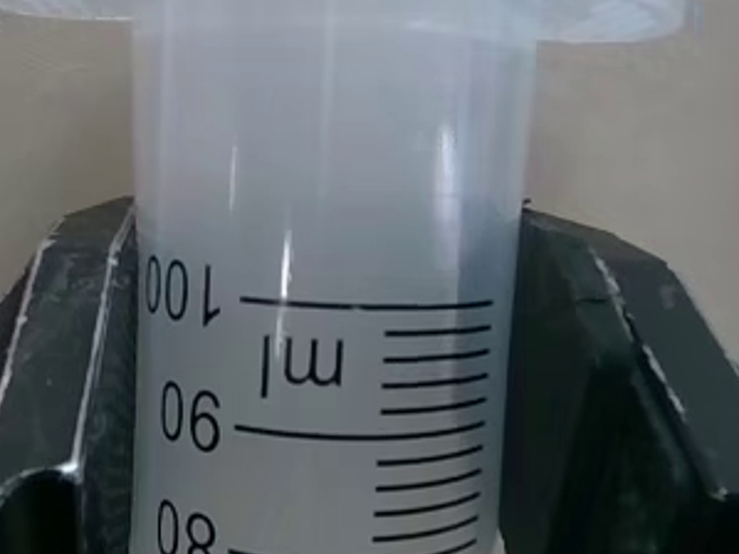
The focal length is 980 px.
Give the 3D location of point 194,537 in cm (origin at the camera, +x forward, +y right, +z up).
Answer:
(8.1, -1.5, -2.1)

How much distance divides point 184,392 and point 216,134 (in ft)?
0.07

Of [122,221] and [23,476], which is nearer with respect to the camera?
[23,476]

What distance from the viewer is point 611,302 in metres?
0.08

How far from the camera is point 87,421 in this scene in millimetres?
63

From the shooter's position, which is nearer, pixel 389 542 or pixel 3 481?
pixel 3 481

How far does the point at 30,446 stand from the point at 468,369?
0.120 feet

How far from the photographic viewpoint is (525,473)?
0.270ft

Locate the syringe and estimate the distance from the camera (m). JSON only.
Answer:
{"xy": [325, 342], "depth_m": 0.077}

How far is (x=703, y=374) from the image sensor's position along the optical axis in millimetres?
71

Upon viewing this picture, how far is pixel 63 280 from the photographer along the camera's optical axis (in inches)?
2.87

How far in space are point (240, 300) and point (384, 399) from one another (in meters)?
0.01

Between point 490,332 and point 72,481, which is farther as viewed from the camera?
point 490,332

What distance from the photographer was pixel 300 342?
77 mm

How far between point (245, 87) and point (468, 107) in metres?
0.02

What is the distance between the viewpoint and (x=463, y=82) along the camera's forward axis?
0.08 m

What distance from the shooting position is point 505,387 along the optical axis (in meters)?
0.09

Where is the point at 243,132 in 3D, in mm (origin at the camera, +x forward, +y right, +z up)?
(76, -10, 11)
